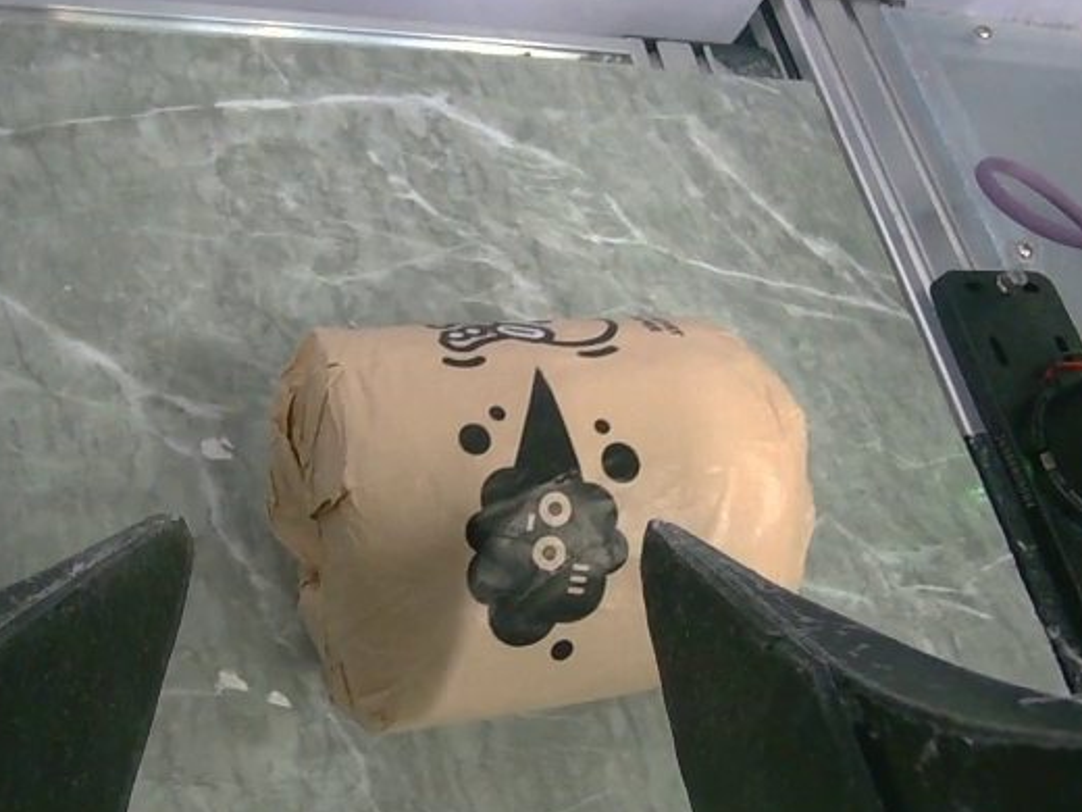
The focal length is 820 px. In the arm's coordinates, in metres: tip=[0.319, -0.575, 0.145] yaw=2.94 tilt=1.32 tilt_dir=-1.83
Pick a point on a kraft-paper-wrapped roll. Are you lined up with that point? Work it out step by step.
Kraft-paper-wrapped roll: at (473, 477)
Spot straight below the gripper: (418, 596)
Error right in the picture ≈ 0.011 m
Error up in the picture ≈ 0.026 m
Picture right, in the arm's axes = (cos(yaw), sin(yaw)) = (cos(2.94), sin(2.94)) = (-0.980, 0.200)
Picture up, in the arm's axes = (-sin(yaw), cos(yaw)) = (-0.200, -0.980)
Move = error right · picture right + error up · picture up = 0.011 · (-0.980, 0.200) + 0.026 · (-0.200, -0.980) = (-0.016, -0.023) m
Goal = tip + move = (0.319, -0.575) + (-0.016, -0.023) = (0.303, -0.598) m
Length of the move = √((-0.016)² + (-0.023)²) = 0.028 m
Lined up (within 0.02 m)? 0.028 ≥ 0.02, so no
